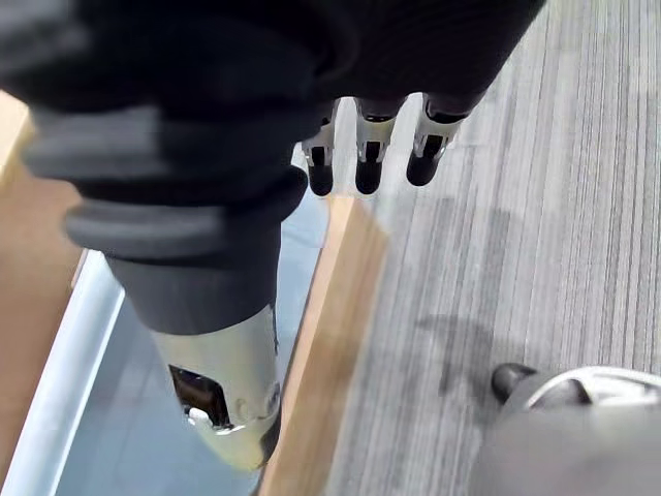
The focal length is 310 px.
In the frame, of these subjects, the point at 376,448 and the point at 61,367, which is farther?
the point at 376,448

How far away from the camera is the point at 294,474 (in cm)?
49.8

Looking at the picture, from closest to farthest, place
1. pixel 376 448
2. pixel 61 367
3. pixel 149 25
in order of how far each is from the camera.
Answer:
pixel 149 25 < pixel 61 367 < pixel 376 448

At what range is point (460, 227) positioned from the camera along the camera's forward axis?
0.594 metres

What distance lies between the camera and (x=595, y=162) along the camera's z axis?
0.528 metres

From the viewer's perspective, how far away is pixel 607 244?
48.7 cm

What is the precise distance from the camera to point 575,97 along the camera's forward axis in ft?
1.871

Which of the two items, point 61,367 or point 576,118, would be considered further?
point 576,118

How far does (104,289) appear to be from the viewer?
21.0cm

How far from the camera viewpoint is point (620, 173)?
507mm

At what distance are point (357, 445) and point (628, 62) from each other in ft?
2.756

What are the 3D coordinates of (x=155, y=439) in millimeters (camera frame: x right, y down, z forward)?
(-147, 160, 278)

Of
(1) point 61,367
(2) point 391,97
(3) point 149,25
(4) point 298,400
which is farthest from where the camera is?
(4) point 298,400

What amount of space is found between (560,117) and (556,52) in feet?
0.492

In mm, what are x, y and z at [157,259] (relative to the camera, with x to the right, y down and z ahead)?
(-29, 0, 56)

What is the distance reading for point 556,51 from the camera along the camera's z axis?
1.997 ft

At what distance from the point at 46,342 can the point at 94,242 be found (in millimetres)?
209

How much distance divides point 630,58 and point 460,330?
0.573 metres

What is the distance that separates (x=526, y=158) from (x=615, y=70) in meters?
0.216

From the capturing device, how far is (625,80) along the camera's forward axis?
0.541 meters

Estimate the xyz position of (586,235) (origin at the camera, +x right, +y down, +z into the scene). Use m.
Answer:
(0.425, -0.037, 0.504)

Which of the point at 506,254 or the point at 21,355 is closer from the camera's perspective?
the point at 21,355

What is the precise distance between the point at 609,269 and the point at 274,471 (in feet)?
1.917
